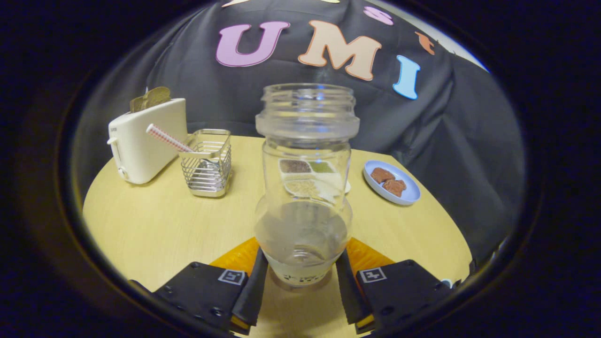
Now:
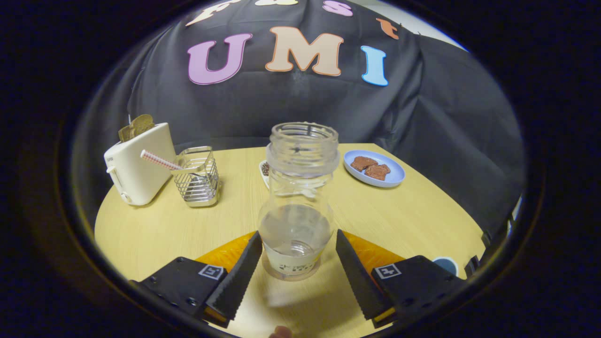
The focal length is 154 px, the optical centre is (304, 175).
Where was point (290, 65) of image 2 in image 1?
[323, 61]
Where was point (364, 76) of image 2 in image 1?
[395, 86]
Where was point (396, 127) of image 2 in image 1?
[415, 143]
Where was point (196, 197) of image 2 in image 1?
[203, 186]
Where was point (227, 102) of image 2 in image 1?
[252, 88]
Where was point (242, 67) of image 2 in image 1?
[273, 55]
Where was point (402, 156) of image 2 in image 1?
[416, 173]
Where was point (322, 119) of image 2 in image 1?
hidden
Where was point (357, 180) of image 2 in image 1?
[374, 192]
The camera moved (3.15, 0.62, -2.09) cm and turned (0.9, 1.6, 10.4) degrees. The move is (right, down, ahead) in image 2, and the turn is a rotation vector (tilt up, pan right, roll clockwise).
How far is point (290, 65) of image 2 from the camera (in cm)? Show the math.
Match in image 1: (323, 61)
Lens distortion: too large to triangulate
Estimated depth ≈ 45.3 cm
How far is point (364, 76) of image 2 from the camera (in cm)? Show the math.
Match in image 1: (395, 86)
Lens distortion: too large to triangulate
Estimated depth ≈ 53.6 cm
